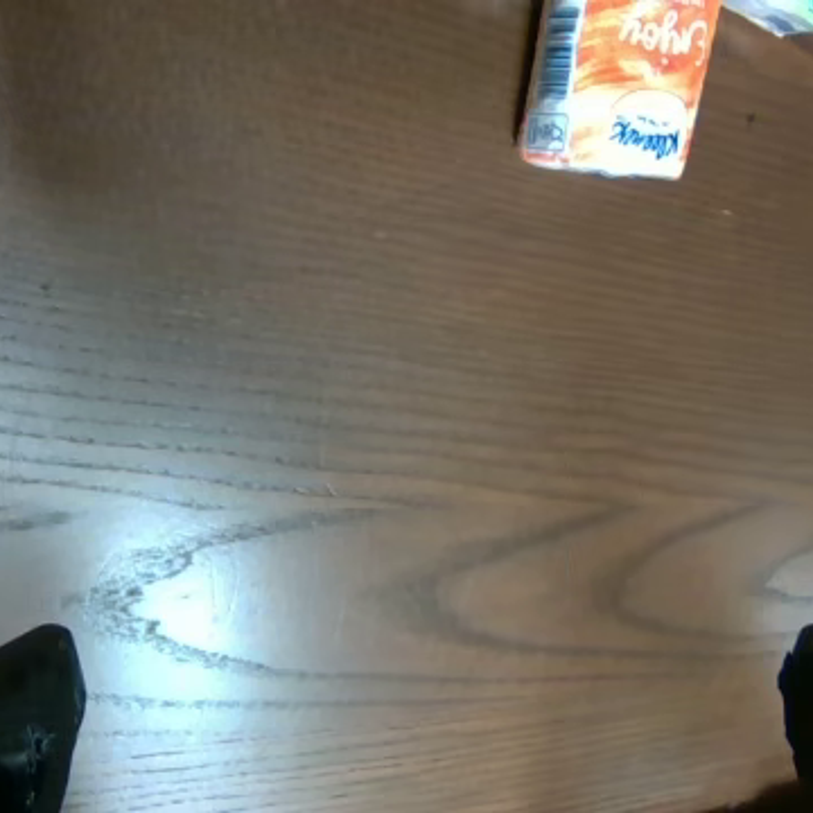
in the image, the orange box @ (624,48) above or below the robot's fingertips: Above.
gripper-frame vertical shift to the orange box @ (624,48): 7 cm up.
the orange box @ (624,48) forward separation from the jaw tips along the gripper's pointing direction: 18 cm.
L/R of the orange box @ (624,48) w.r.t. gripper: Right.
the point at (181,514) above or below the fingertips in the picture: Above.
